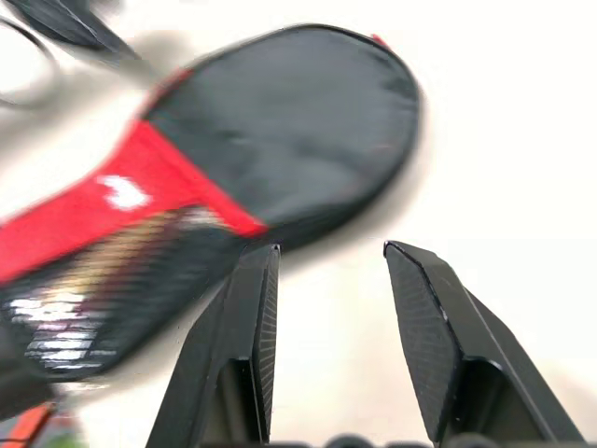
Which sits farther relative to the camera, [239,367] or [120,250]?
[120,250]

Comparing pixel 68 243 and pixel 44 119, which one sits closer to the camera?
pixel 68 243

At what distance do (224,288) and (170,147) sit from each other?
0.519ft

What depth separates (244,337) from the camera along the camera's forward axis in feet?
0.208

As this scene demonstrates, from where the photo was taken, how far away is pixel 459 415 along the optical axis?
0.066 metres

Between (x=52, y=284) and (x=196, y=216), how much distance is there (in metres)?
0.076

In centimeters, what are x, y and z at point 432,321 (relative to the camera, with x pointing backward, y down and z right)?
(-7.0, 1.9, 2.6)

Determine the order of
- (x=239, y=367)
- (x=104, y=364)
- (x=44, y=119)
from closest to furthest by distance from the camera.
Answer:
(x=239, y=367) → (x=104, y=364) → (x=44, y=119)

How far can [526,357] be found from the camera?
62 mm

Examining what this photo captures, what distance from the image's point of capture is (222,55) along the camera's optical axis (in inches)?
9.68

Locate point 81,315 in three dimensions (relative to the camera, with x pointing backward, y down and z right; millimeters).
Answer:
(-168, 42, -98)

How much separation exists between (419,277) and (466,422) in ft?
0.089

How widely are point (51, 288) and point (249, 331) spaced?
6.12 inches

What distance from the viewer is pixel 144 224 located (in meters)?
0.187

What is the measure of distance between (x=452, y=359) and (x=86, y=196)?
200 mm

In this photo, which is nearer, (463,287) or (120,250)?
(463,287)

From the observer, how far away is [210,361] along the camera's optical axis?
0.198 feet

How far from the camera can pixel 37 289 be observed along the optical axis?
175mm

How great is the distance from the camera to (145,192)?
0.645 ft

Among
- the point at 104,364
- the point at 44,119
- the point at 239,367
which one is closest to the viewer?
the point at 239,367

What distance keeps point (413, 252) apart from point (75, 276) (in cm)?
16.2

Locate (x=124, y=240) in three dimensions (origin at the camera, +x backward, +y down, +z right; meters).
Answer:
(-0.184, 0.008, -0.085)

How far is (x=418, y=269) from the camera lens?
0.077 meters
